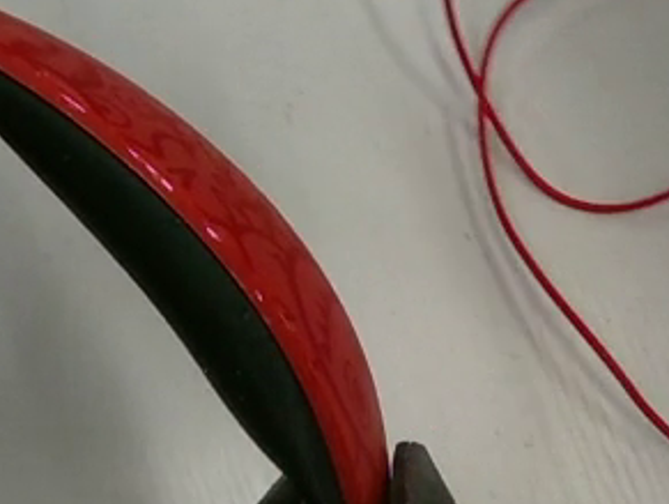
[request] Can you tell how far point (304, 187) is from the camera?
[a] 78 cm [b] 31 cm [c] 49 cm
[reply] [b] 31 cm
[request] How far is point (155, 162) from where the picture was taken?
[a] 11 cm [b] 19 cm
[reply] [a] 11 cm
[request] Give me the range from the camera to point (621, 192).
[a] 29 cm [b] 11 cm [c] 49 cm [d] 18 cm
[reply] [a] 29 cm
